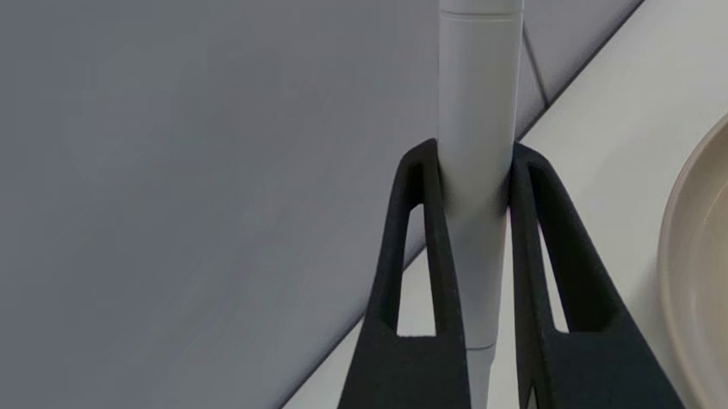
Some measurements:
Distance from camera to the black marker at x=479, y=84: does it exceed 1.7 in? Yes or no?
yes
Depth check: which is nearer the camera, the surface at x=340, y=184 or the surface at x=225, y=76?
the surface at x=225, y=76
How far does the surface at x=624, y=4 lie from the point of view of this shot?
about 12.9 in
From the camera's point of view, which is nearer: the surface at x=655, y=121 or the surface at x=185, y=112?
the surface at x=185, y=112
Estimate the true distance between the surface at x=185, y=112 and the surface at x=655, y=121.
about 9.1 in
Is the surface at x=163, y=253 more distant from the camera than 4.1 in? Yes or no?
yes
